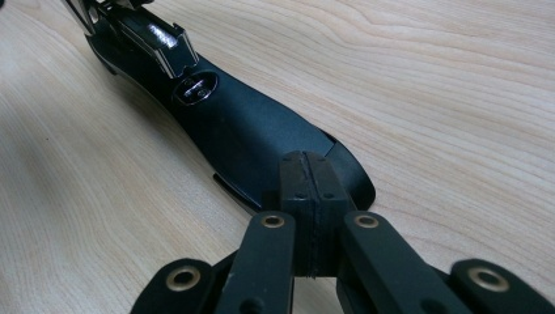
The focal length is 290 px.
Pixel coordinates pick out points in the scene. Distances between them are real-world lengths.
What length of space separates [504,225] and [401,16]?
0.468ft

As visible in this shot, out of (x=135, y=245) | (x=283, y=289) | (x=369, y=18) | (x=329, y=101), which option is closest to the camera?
(x=283, y=289)

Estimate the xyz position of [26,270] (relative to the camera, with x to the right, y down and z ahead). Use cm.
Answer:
(-11.8, 5.4, 13.4)

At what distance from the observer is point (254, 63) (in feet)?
0.61

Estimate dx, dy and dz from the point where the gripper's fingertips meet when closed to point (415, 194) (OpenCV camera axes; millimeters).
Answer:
(50, 10, 9)

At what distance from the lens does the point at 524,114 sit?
0.13 metres

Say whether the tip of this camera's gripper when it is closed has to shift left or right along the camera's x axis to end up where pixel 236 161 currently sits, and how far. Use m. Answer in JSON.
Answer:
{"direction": "left", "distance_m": 0.028}

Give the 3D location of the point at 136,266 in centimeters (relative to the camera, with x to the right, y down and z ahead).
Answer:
(-6.2, 4.9, 12.6)

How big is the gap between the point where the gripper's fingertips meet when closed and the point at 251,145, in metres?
0.03

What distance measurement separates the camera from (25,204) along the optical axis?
0.511 feet

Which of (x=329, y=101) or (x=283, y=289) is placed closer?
(x=283, y=289)

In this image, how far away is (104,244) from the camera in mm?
134

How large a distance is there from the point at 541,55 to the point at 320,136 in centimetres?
13.2

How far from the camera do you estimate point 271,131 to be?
0.13 m

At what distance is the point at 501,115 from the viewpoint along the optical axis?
134 millimetres

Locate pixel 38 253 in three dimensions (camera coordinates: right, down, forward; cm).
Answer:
(-11.6, 4.7, 13.8)

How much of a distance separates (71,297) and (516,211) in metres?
0.19

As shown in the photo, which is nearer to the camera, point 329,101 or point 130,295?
point 130,295

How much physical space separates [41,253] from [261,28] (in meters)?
0.19

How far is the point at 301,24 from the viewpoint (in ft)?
0.66

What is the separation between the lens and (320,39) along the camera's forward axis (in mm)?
187

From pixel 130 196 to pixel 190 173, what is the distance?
1.31 inches

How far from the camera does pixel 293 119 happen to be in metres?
0.14

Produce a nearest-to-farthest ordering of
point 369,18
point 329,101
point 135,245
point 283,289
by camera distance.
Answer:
point 283,289, point 135,245, point 329,101, point 369,18

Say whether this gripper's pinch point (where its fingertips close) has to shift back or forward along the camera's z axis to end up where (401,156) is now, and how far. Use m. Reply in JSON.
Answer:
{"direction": "forward", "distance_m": 0.019}

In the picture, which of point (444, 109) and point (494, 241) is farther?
point (444, 109)
